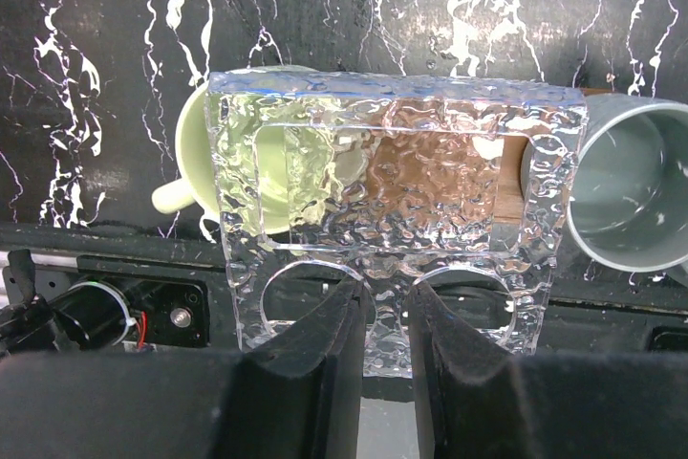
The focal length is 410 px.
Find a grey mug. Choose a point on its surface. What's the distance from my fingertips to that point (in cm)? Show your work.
Where the fingertips would meet: at (385, 282), depth ≈ 14.9 cm
Grey mug: at (656, 179), depth ≈ 28.7 cm
Forward = object depth - fingertip depth = 28.7 - 14.9 = 13.8 cm
Right of the fingertips ≈ 18.8 cm
Down from the fingertips ≈ -5.6 cm
Distance = √(forward² + right² + down²) = √(13.8² + 18.8² + (-5.6)²) = 24.0 cm
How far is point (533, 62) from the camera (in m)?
0.30
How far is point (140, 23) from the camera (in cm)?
31.7
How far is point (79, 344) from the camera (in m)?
0.33
